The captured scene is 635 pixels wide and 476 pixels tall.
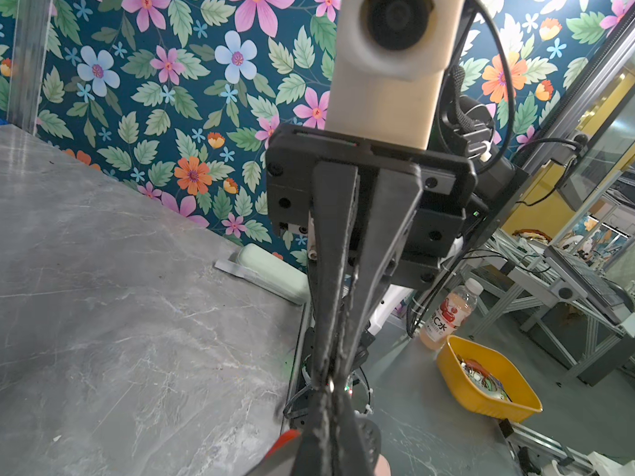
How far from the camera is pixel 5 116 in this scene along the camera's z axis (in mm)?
684

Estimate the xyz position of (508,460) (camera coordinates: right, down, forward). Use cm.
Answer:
(38.8, 42.1, 59.8)

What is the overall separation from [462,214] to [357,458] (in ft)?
0.401

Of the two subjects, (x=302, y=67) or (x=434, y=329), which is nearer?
(x=302, y=67)

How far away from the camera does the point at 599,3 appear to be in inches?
20.81

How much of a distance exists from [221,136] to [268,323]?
1.332ft

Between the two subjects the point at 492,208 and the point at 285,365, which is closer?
the point at 492,208

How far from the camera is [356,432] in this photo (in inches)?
2.91

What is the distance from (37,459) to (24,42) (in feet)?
2.389

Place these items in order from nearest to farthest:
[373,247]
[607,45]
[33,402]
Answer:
[373,247] → [33,402] → [607,45]

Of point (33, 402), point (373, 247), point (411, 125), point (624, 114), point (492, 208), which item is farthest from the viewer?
point (624, 114)

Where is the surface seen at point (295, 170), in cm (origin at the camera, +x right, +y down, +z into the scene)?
(-1.0, -3.0, 14.5)

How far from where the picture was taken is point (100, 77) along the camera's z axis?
672 mm

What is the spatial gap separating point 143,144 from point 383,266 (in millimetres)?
770

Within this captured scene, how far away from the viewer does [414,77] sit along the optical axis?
0.103 metres

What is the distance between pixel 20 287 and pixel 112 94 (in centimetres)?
44.7

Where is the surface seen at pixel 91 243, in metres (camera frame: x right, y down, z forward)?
(-0.373, 0.008, 0.526)

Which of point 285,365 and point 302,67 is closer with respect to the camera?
point 285,365

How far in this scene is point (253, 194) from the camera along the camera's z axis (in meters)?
0.750

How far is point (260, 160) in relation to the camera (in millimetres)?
716

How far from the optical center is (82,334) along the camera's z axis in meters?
0.409

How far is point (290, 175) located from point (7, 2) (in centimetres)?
80.8

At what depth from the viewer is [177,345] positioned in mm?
459
